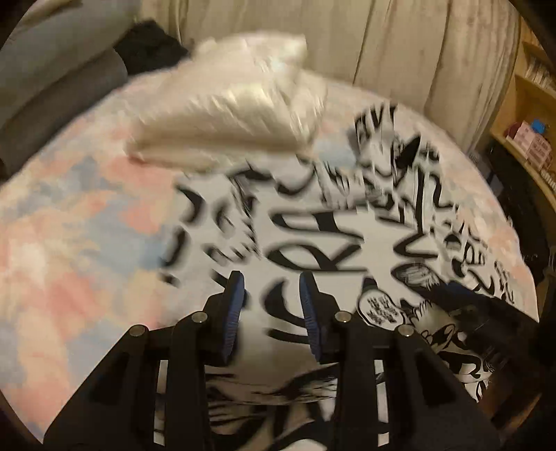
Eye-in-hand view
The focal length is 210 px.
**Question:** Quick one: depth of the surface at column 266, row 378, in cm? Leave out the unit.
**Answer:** 14.0

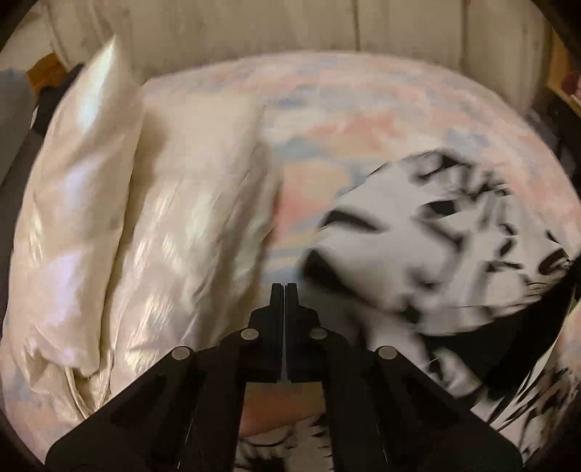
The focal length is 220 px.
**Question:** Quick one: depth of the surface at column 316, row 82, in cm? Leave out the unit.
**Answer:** 44.4

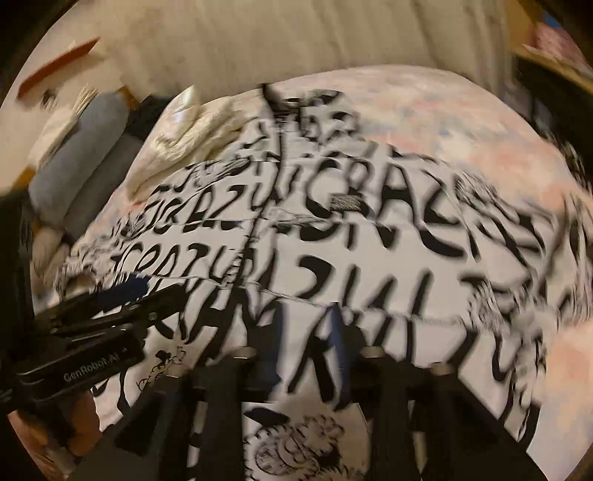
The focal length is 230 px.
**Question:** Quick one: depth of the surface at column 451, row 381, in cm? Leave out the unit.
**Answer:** 5.4

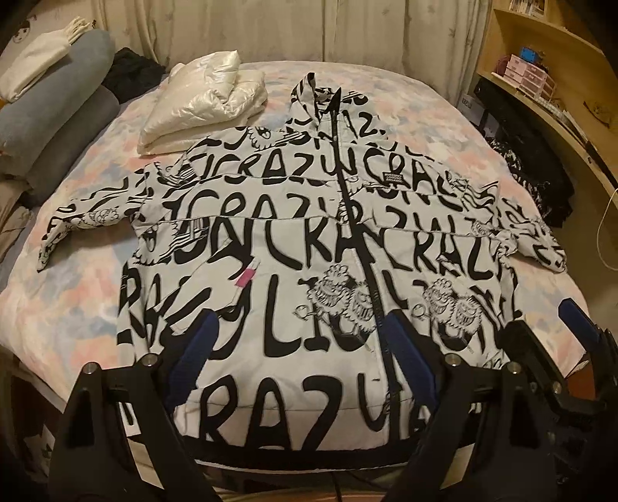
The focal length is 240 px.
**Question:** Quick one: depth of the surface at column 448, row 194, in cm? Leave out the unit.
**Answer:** 48.1

